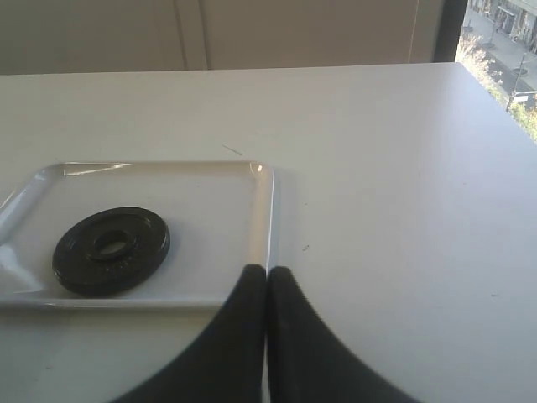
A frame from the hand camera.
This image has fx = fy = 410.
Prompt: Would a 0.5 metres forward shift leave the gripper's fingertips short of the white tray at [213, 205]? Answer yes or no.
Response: No

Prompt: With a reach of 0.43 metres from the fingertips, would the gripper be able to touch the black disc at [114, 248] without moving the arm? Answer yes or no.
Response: Yes

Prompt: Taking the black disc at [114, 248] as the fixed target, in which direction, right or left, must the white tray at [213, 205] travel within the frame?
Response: Left

